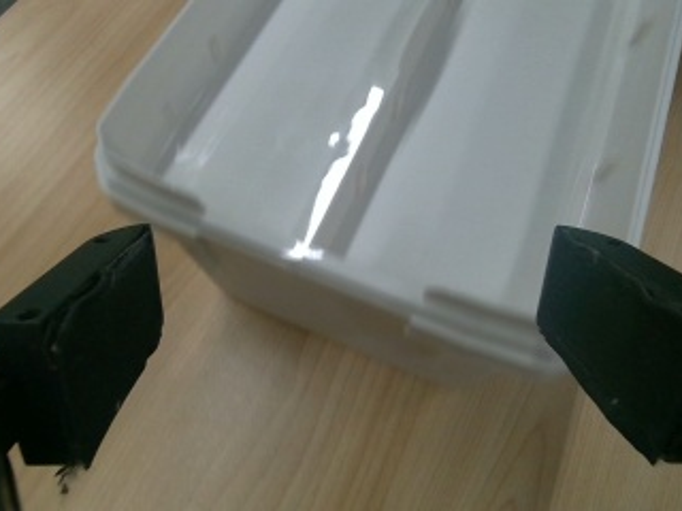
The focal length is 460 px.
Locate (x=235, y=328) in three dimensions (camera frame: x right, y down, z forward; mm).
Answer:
(-61, 43, 266)

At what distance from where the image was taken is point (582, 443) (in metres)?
0.237

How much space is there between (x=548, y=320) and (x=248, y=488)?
194 mm

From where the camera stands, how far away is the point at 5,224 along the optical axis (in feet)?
0.977

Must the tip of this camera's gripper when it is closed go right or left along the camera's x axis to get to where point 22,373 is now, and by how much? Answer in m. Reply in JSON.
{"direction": "left", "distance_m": 0.051}

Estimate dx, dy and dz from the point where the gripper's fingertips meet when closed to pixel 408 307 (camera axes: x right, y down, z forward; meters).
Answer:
(0.016, 0.009, 0.033)

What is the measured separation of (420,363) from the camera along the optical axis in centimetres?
23.4

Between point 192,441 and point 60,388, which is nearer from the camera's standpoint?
point 60,388

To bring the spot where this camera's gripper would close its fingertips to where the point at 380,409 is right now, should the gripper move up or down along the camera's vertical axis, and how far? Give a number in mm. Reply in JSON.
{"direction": "down", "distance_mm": 75}

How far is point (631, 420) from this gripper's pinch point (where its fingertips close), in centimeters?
6.0

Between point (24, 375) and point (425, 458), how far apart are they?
0.213m

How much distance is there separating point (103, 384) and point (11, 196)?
0.304m

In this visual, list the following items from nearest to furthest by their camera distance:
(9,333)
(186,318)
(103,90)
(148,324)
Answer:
(9,333), (148,324), (186,318), (103,90)

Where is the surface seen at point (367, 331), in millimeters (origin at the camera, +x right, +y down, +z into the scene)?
(13, 36, 224)

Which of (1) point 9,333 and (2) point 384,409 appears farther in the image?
(2) point 384,409

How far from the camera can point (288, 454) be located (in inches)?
9.42

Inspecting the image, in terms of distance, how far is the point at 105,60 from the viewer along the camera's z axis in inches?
13.98

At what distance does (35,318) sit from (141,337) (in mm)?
24

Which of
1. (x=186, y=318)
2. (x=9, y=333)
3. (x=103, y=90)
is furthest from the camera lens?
(x=103, y=90)

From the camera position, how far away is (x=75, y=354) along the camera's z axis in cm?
6.8

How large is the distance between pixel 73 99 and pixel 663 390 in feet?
1.290

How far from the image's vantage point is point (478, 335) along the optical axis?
14.3 cm

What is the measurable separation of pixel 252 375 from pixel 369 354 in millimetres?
66

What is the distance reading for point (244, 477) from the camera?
235 millimetres

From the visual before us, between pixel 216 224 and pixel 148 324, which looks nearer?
pixel 148 324

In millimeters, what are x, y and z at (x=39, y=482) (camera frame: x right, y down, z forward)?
(-158, 119, 234)

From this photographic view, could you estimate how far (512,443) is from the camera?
23.9cm
